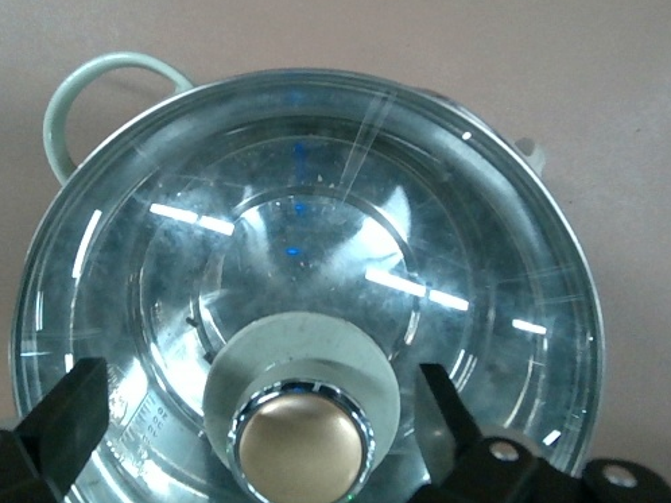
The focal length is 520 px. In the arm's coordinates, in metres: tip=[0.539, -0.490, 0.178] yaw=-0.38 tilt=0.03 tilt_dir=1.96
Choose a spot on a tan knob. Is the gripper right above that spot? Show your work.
Tan knob: at (305, 445)
Spot straight below the gripper: (262, 390)
Gap right in the image: about 0.014 m
Gap up in the image: about -0.010 m
Image right, in the arm's axes = (cos(yaw), sin(yaw)) = (cos(-0.38), sin(-0.38)) = (0.929, -0.371)
Image up, in the arm's axes = (-sin(yaw), cos(yaw)) = (0.371, 0.929)
Move = gap right * image right + gap up * image up = 0.014 * (0.929, -0.371) + (-0.010) * (0.371, 0.929) = (0.009, -0.014) m
New position = tip + move = (0.539, -0.490) + (0.009, -0.014) = (0.548, -0.504) m
Length of the move = sqrt(0.009^2 + (-0.014)^2) = 0.017 m
Lined up (within 0.02 m)? 0.017 < 0.02, so yes
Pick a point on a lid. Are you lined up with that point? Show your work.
Lid: at (305, 255)
Spot straight below the gripper: (262, 390)
Gap right in the image: about 0.014 m
Gap up in the image: about 0.016 m
Image right, in the arm's axes = (cos(yaw), sin(yaw)) = (cos(-0.38), sin(-0.38)) = (0.929, -0.371)
Image up, in the arm's axes = (-sin(yaw), cos(yaw)) = (0.371, 0.929)
Move = gap right * image right + gap up * image up = 0.014 * (0.929, -0.371) + 0.016 * (0.371, 0.929) = (0.019, 0.010) m
New position = tip + move = (0.539, -0.490) + (0.019, 0.010) = (0.558, -0.480) m
Length of the move = sqrt(0.019^2 + 0.010^2) = 0.021 m
Lined up (within 0.02 m)? 0.021 >= 0.02, so no
